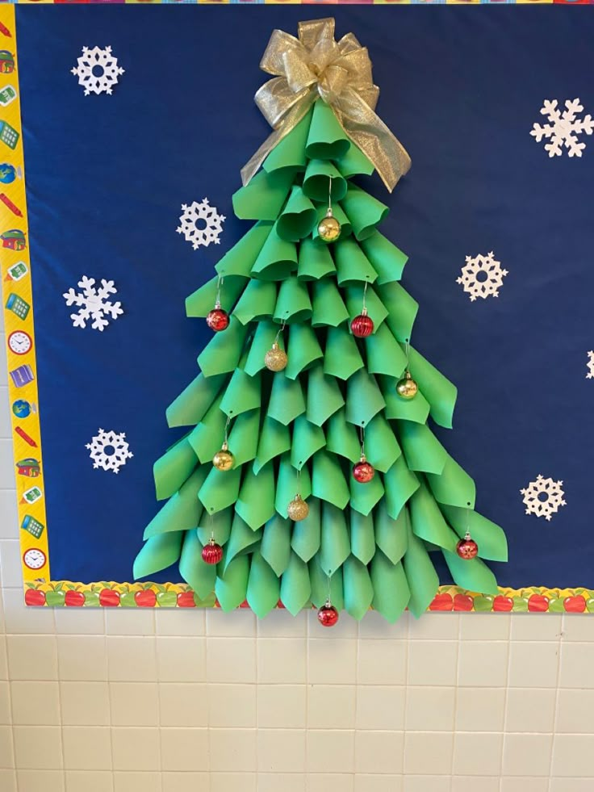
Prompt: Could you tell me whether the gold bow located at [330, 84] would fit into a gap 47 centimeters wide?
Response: Yes

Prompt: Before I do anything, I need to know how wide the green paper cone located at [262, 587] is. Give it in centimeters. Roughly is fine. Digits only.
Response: 7

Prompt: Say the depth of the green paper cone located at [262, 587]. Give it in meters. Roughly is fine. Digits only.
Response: 2.03

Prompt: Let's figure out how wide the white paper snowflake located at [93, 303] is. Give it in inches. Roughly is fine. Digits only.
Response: 5

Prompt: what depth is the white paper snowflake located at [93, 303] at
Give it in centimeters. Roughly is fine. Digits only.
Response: 205

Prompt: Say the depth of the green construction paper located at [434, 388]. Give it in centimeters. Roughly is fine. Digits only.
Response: 193

